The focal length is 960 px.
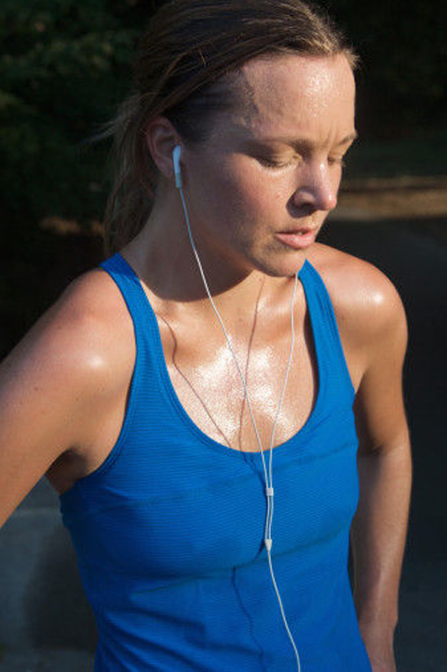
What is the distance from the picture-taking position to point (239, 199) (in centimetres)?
146

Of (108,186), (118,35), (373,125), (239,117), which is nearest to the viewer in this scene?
(239,117)

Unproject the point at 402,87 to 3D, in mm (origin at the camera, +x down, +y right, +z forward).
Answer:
(-5183, 3744, 19953)

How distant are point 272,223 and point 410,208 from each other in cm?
1481

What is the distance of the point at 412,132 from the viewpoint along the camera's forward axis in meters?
27.6

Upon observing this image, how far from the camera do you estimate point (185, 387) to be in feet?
5.12

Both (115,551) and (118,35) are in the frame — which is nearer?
(115,551)

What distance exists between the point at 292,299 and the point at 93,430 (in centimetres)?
48

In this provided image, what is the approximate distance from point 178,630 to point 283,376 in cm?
46

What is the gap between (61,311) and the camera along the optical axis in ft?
4.77

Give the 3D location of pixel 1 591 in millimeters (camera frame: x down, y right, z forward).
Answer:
(1092, -949, 4082)

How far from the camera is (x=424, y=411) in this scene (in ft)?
20.5

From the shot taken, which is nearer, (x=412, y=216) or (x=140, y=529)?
(x=140, y=529)

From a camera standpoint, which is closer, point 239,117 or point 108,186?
point 239,117

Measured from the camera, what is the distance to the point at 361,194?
18344 millimetres

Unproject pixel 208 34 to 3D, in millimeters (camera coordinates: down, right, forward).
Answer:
(-463, -24, 1469)

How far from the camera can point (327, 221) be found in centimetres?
1484

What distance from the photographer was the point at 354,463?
5.56 ft

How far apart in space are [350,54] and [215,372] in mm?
571

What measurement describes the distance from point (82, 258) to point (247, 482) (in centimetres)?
1112

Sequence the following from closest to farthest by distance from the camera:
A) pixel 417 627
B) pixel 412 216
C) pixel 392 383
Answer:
1. pixel 392 383
2. pixel 417 627
3. pixel 412 216

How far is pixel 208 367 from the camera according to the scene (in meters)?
1.62

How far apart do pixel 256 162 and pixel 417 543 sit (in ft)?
11.4
